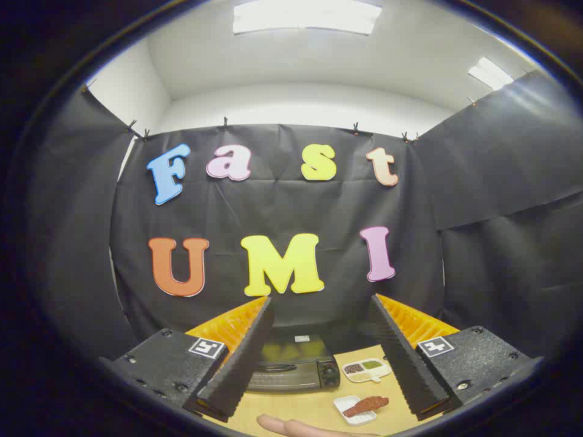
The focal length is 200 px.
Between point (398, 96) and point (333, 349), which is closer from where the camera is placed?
point (333, 349)

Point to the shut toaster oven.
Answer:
(293, 366)

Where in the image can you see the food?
(366, 405)

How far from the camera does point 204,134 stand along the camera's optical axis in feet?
3.184

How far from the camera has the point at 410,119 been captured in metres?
1.439

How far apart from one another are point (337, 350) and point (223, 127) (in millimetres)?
1499

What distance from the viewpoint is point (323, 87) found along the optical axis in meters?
1.513

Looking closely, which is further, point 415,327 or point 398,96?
point 398,96

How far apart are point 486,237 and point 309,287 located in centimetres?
90.1

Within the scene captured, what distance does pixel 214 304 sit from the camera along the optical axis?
72.5 centimetres

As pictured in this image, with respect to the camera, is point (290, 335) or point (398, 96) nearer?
point (290, 335)

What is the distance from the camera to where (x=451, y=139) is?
774 mm

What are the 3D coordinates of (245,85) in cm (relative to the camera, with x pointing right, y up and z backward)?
(-57.6, 160.2, -154.4)

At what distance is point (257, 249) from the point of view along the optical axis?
0.836m

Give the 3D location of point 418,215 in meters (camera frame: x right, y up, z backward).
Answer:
(0.707, 0.025, -0.936)

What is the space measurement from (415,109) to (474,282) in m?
2.074

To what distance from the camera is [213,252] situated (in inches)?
31.62

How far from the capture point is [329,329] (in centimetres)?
73.4

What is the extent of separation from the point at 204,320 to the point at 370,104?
88.10 inches
